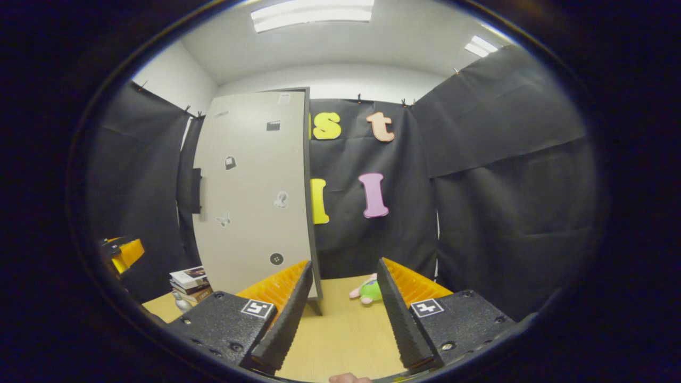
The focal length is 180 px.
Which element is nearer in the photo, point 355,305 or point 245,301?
point 245,301

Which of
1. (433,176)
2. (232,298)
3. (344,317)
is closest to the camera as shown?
(232,298)

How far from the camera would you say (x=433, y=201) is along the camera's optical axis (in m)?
1.028

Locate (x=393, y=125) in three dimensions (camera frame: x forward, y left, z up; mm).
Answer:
(1106, -379, 583)

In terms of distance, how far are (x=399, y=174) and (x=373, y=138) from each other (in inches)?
13.03

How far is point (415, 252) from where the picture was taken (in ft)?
3.351

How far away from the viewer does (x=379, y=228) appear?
3.406 ft

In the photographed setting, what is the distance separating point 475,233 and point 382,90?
1.391 metres

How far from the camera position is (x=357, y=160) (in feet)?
3.531

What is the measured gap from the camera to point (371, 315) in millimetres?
530

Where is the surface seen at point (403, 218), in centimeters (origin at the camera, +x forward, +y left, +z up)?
(104.1, -40.1, -16.7)

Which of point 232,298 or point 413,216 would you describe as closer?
point 232,298

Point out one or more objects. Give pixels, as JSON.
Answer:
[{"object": "bottle", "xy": [182, 303]}, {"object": "cabinet door", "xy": [250, 197]}, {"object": "table", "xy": [345, 340]}]

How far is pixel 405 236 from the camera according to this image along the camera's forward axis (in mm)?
1032

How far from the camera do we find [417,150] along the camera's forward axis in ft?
3.499

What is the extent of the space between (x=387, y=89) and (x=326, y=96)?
539 mm

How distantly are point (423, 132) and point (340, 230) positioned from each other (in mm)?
953

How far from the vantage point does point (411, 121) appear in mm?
1096
